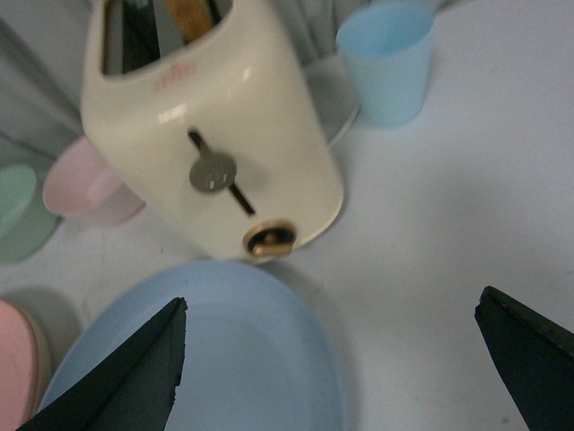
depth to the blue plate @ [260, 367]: 257mm
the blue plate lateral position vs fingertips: left: 28mm
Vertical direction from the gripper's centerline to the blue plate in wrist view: down
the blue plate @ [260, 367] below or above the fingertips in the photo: below
